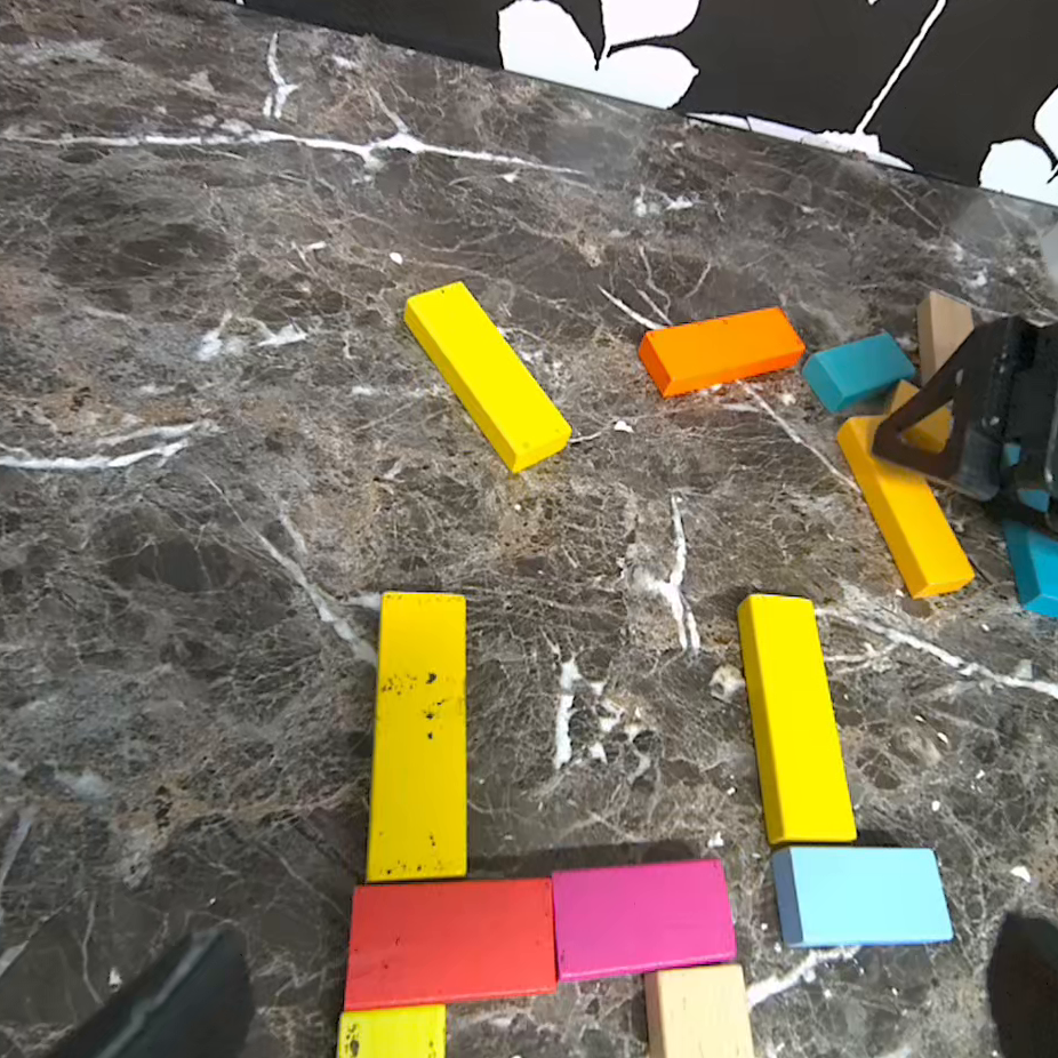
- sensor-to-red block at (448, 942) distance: 8.9 inches
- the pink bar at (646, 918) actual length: 2.3 inches
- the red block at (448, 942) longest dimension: 2.3 inches
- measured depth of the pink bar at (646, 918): 9.7 inches
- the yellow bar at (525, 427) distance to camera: 12.9 inches
